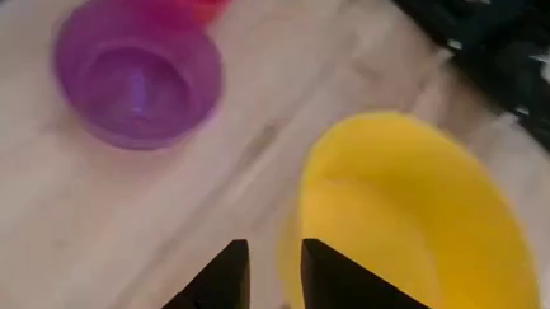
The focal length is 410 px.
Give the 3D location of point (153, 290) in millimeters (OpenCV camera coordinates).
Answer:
(-85, 95, 277)

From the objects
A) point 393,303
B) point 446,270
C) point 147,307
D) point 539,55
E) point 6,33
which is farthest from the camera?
point 539,55

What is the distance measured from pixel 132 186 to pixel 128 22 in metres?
0.13

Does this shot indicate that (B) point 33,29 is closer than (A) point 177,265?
No

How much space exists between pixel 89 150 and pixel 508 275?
27.2cm

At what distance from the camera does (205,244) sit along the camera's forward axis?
30.5cm

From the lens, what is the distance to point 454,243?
0.724 feet

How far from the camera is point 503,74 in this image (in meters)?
0.51

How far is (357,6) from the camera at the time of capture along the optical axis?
0.49 metres

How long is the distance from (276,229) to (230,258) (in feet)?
0.82

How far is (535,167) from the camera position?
20.13 inches

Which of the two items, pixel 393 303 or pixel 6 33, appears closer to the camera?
pixel 393 303

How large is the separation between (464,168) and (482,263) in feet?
0.16

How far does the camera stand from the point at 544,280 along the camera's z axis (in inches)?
17.55

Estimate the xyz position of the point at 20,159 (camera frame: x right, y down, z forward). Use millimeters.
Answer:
(-177, 3, 273)

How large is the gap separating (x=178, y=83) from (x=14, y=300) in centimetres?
20.1

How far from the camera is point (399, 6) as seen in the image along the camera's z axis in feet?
1.70

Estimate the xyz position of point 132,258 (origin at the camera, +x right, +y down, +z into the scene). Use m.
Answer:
(-0.100, 0.073, 0.279)

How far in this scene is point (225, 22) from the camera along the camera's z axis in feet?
1.31

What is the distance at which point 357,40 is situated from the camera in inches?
18.35

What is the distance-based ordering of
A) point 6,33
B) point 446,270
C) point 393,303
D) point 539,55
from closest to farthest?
point 393,303, point 446,270, point 6,33, point 539,55

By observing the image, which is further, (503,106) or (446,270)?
(503,106)

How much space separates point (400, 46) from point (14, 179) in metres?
0.41
